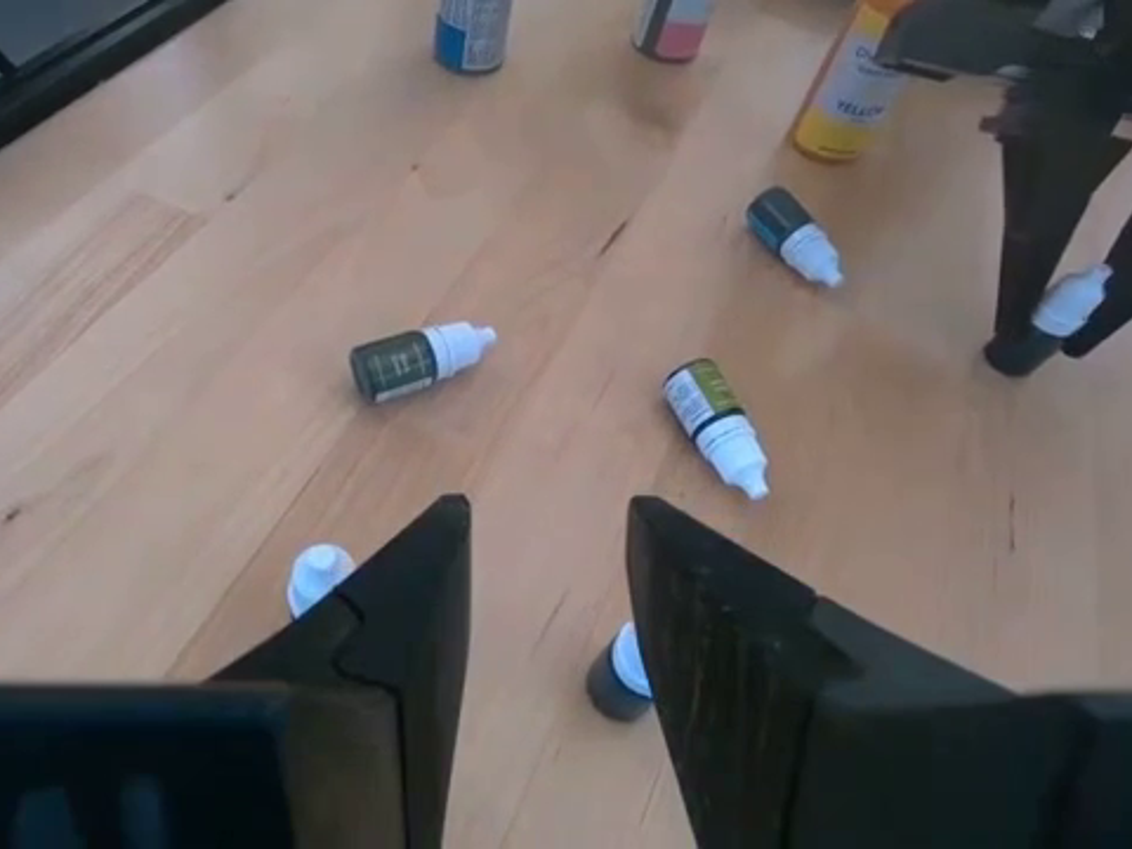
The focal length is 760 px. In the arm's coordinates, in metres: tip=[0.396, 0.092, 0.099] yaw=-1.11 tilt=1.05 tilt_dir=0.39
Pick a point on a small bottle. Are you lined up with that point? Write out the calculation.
Small bottle: at (696, 390)
Spot straight below the gripper: (464, 759)
Gap right in the image: about 0.070 m
Gap up in the image: about 0.108 m
Image right, in the arm's axes = (cos(yaw), sin(yaw)) = (cos(-1.11), sin(-1.11)) = (0.445, -0.896)
Image up, in the arm's axes = (-sin(yaw), cos(yaw)) = (0.896, 0.445)
Move = gap right * image right + gap up * image up = 0.070 * (0.445, -0.896) + 0.108 * (0.896, 0.445) = (0.128, -0.015) m
Target = tip + move = (0.396, 0.092) + (0.128, -0.015) = (0.524, 0.077) m
Distance to move = sqrt(0.128^2 + (-0.015)^2) = 0.129 m
Lined up (within 0.02 m)? 0.129 >= 0.02, so no
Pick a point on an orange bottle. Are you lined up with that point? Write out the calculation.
Orange bottle: at (852, 90)
Spot straight below the gripper: (464, 759)
Gap right in the image: about 0.159 m
Gap up in the image: about 0.264 m
Image right, in the arm's axes = (cos(yaw), sin(yaw)) = (cos(-1.11), sin(-1.11)) = (0.445, -0.896)
Image up, in the arm's axes = (-sin(yaw), cos(yaw)) = (0.896, 0.445)
Move = gap right * image right + gap up * image up = 0.159 * (0.445, -0.896) + 0.264 * (0.896, 0.445) = (0.307, -0.025) m
Target = tip + move = (0.396, 0.092) + (0.307, -0.025) = (0.703, 0.067) m
Distance to move = sqrt(0.307^2 + (-0.025)^2) = 0.308 m
Lined up (within 0.02 m)? 0.308 >= 0.02, so no
